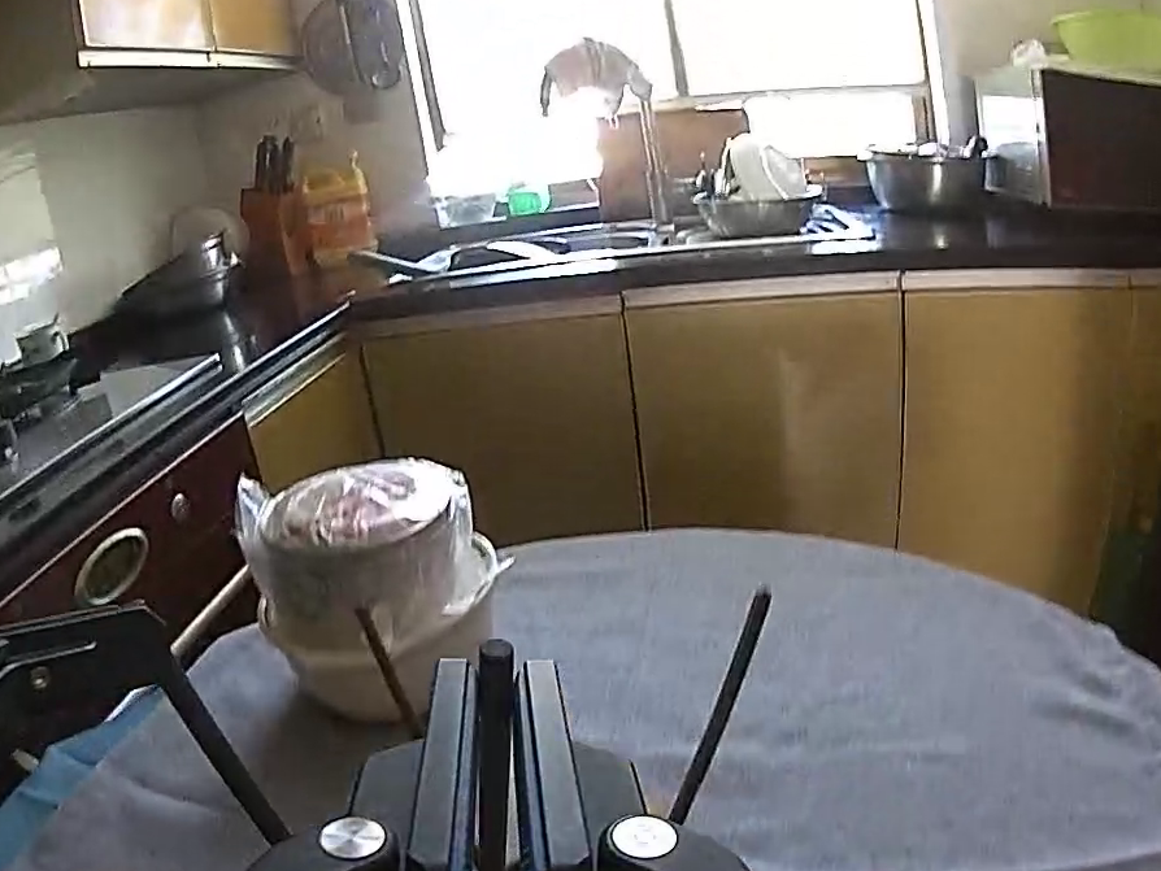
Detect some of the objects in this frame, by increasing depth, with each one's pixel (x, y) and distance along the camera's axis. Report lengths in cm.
white plastic bucket: [347, 682], 53.5 cm
stainless steel pot: [730, 218], 128.6 cm
stainless steel pot: [900, 182], 129.6 cm
silver faucet: [599, 68], 132.7 cm
stainless steel pot: [200, 278], 144.6 cm
wooden knife block: [275, 223], 164.7 cm

